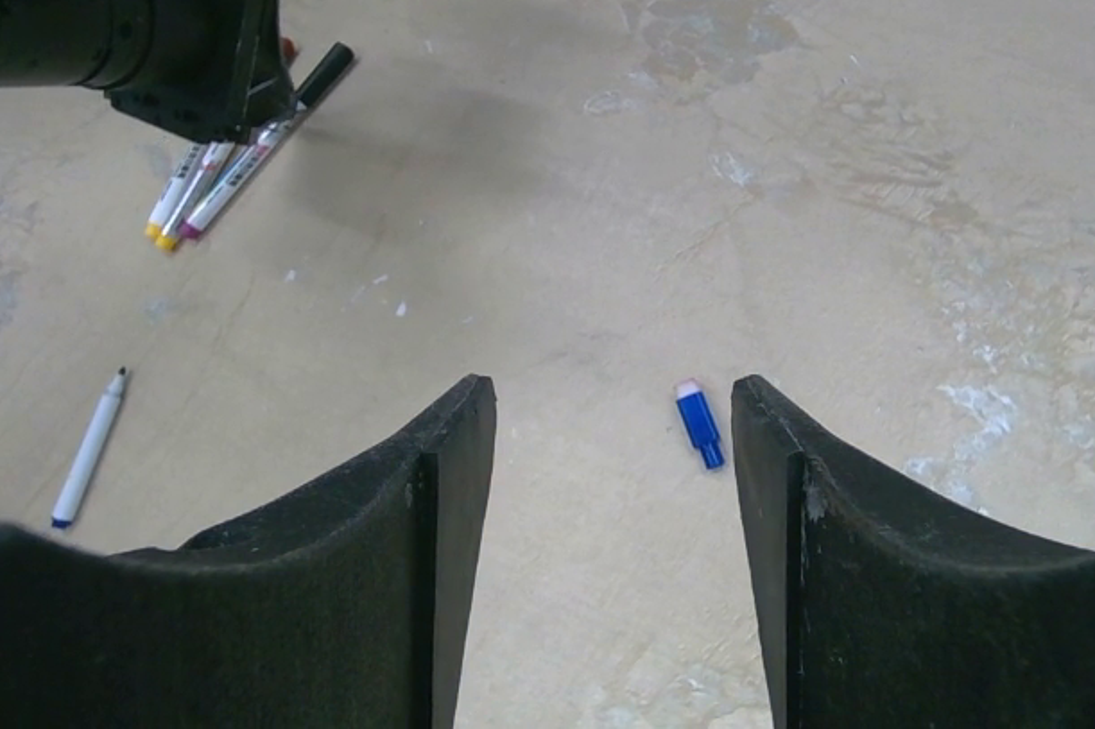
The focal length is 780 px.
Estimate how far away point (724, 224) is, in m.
0.376
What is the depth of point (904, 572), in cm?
6.0
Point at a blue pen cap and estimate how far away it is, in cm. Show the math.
Pixel: (692, 405)
Edges: (684, 382), (716, 467)
Size in the image = sqrt((716 - 684)**2 + (467 - 382)**2) = 91 px
True size ~ 4.0 cm
Distance from the camera = focal length * true size / size in the image = 780 * 4.0 / 91 = 34.3 cm
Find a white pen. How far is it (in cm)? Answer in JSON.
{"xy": [95, 434], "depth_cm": 40.8}
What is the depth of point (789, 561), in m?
0.099
